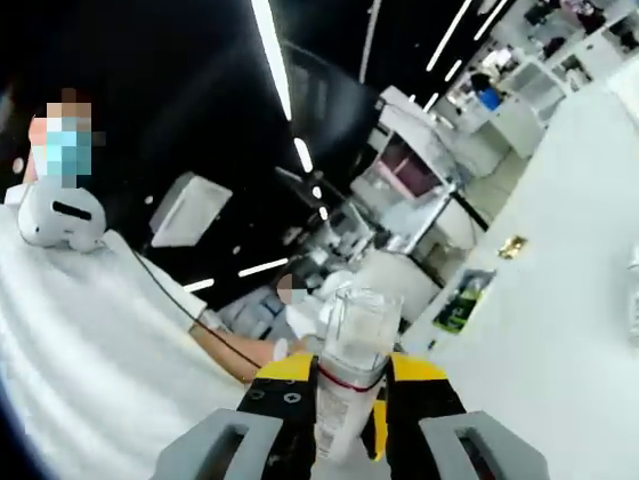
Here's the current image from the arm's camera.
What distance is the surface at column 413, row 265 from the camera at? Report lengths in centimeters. 166.9 cm
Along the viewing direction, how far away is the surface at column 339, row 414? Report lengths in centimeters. 9.5 cm
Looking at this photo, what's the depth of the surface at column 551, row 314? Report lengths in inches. 7.4 in
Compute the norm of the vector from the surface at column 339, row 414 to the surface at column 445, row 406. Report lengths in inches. 2.3 in
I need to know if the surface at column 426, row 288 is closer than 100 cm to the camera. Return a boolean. False
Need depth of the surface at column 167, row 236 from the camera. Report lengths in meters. 2.588 m
